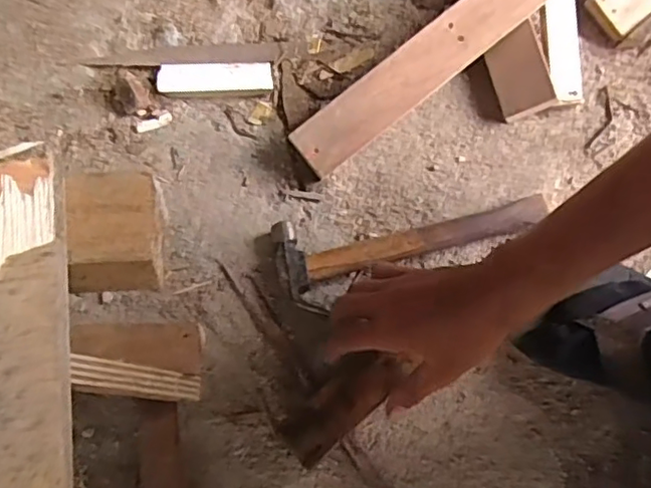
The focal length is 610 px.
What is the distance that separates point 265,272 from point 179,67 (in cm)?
22.2

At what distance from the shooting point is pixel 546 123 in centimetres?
59.2

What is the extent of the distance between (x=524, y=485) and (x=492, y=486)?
0.026 meters

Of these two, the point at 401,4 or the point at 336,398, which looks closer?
the point at 336,398

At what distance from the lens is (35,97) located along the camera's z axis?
0.597 metres

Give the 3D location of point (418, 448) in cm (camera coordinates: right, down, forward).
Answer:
(7.8, 17.1, 50.6)

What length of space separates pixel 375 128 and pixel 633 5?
0.971 feet

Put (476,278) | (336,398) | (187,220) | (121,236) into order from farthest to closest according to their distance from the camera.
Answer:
(187,220)
(336,398)
(476,278)
(121,236)

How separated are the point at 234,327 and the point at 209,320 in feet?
0.078

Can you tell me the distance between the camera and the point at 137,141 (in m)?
0.593

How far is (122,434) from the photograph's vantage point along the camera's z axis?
0.518 meters

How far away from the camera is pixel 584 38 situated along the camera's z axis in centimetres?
61.5

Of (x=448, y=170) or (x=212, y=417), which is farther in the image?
(x=448, y=170)

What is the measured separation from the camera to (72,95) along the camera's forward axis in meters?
0.600

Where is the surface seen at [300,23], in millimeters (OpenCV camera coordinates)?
(-25, -224, 615)

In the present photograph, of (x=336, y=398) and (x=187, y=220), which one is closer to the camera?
(x=336, y=398)

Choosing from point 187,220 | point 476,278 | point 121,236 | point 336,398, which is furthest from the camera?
point 187,220

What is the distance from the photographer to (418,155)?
58.7cm

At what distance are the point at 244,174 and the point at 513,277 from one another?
0.283 metres

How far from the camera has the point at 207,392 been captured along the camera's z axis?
20.50 inches

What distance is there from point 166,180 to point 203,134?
2.32 inches

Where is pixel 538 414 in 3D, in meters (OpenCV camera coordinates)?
(0.179, 0.143, 0.508)

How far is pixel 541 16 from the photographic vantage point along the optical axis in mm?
606
